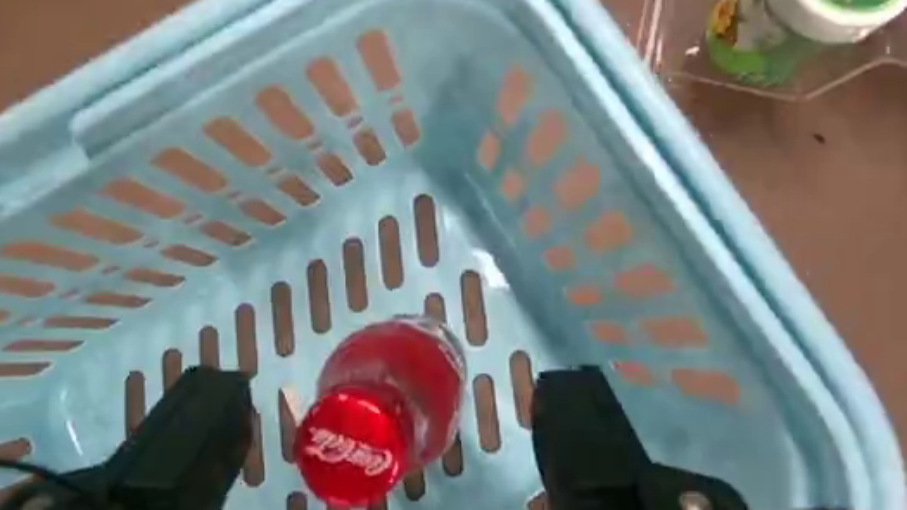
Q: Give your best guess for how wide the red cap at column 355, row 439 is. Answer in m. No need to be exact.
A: 0.03m.
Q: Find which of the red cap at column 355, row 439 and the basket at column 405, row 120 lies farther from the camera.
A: The basket.
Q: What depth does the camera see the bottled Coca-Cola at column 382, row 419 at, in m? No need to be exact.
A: 0.16m.
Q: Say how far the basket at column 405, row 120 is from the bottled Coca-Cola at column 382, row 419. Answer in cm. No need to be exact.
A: 16cm.
